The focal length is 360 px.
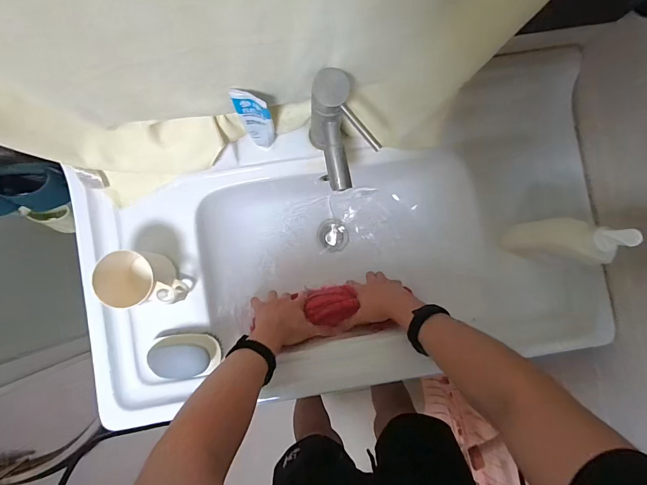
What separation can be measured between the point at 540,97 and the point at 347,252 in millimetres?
431

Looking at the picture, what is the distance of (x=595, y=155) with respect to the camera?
1.843 feet

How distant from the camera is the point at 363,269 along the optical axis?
72.1 cm

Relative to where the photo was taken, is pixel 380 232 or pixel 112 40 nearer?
pixel 112 40

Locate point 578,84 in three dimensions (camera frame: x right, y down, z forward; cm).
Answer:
(39.8, -24.7, 55.8)

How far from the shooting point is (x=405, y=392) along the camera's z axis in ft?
3.29

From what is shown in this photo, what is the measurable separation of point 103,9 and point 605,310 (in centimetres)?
74.2

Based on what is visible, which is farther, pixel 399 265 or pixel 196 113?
pixel 399 265

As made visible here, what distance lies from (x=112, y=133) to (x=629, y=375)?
853 millimetres

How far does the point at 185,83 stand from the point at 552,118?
1.870 feet

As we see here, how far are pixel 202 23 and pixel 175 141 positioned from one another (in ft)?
0.90

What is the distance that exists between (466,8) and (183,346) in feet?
1.78

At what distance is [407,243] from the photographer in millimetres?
698

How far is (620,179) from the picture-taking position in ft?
1.75

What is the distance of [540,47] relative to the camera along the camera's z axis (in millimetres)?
573

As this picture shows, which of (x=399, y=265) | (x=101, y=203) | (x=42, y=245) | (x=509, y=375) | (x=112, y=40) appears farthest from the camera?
(x=42, y=245)

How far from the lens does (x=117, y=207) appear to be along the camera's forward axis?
1.909 ft

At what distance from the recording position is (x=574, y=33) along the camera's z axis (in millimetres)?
535

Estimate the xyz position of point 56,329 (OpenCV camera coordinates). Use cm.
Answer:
(-80.7, 26.4, 108.3)

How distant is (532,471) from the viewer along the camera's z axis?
286mm

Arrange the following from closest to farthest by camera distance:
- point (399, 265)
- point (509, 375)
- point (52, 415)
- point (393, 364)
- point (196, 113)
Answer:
point (509, 375), point (196, 113), point (393, 364), point (399, 265), point (52, 415)

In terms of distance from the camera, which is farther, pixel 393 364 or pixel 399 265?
pixel 399 265

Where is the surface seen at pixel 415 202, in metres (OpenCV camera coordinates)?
(0.174, -0.076, 0.680)
